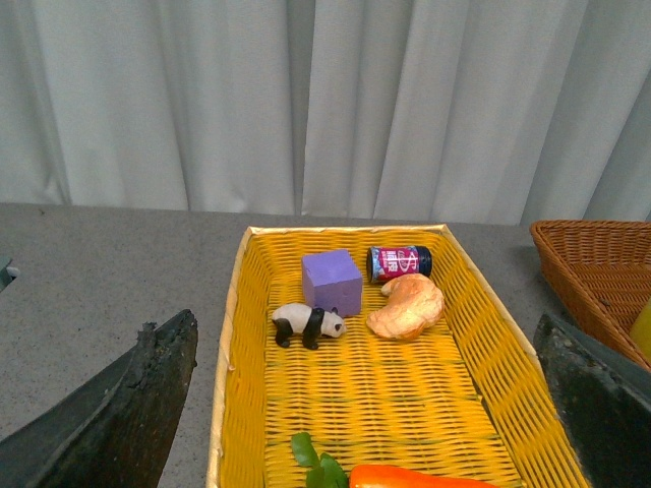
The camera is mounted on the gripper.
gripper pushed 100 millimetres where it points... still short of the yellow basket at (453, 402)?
Yep.
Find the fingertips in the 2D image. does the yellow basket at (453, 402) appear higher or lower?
Lower.
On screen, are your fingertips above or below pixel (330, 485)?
Above.
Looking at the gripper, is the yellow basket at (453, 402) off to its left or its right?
Right.
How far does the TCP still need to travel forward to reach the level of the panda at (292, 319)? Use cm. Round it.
26 centimetres.
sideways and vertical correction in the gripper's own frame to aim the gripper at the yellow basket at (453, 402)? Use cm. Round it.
12 centimetres right and 26 centimetres down.
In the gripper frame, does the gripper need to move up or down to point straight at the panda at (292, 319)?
Down.
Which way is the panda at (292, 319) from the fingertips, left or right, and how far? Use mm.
44 millimetres left.
